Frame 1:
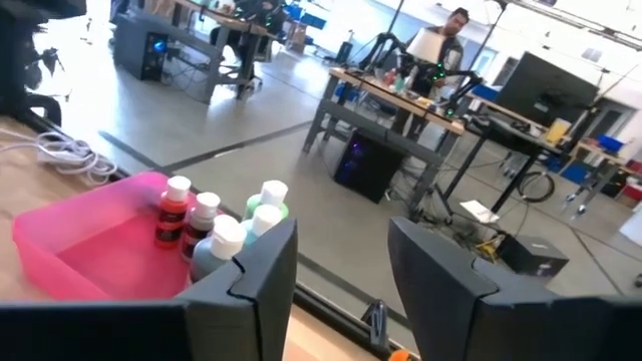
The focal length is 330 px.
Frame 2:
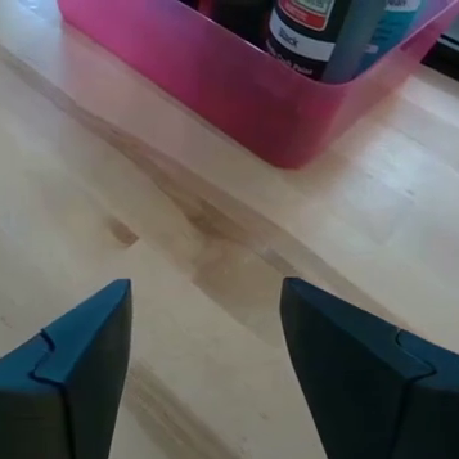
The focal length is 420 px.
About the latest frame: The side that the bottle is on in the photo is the right.
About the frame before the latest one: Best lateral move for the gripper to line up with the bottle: left.
